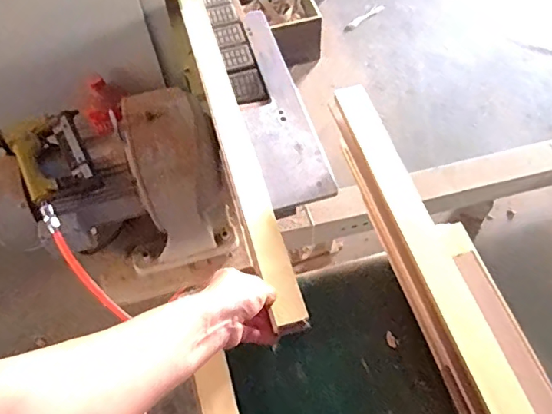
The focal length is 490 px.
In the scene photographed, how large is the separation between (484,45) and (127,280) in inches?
68.94

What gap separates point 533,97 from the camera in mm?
1897

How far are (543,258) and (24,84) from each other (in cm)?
188.5

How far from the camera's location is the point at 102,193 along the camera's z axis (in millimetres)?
930

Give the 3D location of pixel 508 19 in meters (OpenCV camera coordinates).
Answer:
(0.974, -0.784, 2.108)

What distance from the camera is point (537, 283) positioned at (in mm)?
1621

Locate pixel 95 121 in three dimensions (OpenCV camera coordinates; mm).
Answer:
(-378, -178, 1033)

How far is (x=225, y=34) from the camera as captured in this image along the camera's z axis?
3.014ft

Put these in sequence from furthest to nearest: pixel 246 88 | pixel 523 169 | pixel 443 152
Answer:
1. pixel 443 152
2. pixel 523 169
3. pixel 246 88

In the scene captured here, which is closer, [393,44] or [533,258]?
[533,258]

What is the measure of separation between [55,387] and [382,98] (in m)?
1.803

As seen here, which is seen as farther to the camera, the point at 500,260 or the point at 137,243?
the point at 500,260

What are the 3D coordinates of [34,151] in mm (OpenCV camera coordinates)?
(-439, -100, 892)

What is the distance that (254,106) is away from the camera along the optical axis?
0.821m

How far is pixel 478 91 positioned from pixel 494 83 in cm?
7.0

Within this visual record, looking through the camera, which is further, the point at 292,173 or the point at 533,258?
the point at 533,258

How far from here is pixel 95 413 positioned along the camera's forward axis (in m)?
0.354

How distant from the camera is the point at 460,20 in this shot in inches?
83.53

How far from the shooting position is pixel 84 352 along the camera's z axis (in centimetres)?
39.4

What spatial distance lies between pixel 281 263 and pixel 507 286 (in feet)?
4.235

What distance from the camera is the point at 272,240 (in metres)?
0.652

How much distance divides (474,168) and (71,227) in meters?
1.110

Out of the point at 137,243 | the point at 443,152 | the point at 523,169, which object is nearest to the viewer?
the point at 137,243
